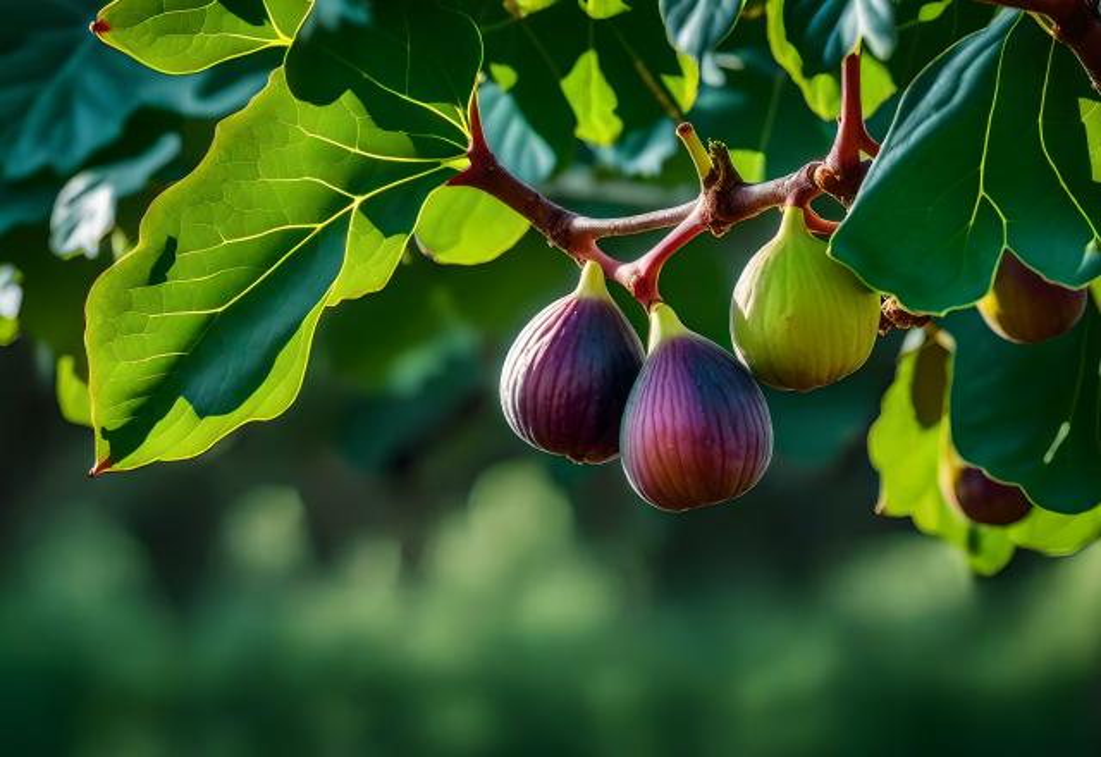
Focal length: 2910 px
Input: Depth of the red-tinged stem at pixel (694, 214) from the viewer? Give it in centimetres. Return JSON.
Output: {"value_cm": 79.2}
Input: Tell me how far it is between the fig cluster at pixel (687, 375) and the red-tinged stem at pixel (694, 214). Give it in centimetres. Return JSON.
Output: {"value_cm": 4.4}
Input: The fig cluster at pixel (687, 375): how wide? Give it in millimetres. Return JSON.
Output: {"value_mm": 105}
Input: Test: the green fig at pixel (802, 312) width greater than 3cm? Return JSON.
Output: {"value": true}
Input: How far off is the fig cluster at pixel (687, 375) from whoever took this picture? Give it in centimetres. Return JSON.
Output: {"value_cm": 79.4}
